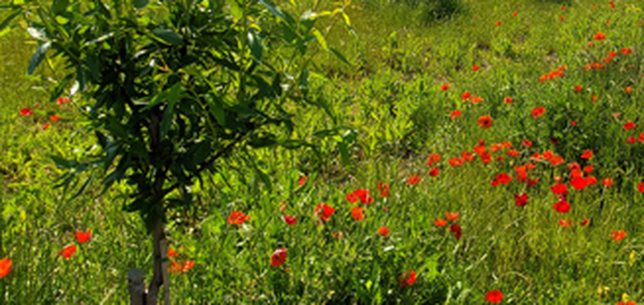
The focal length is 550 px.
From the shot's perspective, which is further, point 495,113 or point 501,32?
point 501,32

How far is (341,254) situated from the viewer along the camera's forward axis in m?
2.46

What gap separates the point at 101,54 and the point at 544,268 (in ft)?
6.90

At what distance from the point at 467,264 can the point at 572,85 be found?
6.41 ft

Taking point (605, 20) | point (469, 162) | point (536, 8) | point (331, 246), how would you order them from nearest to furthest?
point (331, 246), point (469, 162), point (605, 20), point (536, 8)

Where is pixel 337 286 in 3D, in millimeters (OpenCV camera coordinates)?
(103, 543, 2437)

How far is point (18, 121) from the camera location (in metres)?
4.88

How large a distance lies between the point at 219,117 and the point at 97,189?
2524 mm

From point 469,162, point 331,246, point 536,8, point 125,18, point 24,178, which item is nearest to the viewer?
point 125,18

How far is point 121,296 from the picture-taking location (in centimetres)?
261

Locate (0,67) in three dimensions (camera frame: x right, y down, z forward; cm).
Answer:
(-307, -92, 617)

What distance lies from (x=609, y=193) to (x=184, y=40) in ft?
8.92

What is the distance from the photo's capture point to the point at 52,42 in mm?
1413

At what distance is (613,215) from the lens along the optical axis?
2.82 meters

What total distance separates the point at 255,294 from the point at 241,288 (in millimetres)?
80

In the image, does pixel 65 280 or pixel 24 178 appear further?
pixel 24 178

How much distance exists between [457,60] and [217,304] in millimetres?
4790

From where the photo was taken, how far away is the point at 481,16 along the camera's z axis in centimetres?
842

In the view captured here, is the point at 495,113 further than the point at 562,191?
Yes

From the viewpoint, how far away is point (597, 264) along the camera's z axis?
96.1 inches

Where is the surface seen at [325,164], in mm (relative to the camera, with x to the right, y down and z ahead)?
(74, 59, 3845)

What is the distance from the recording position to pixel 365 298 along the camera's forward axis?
2.41 metres

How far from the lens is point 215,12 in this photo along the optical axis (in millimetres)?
1430
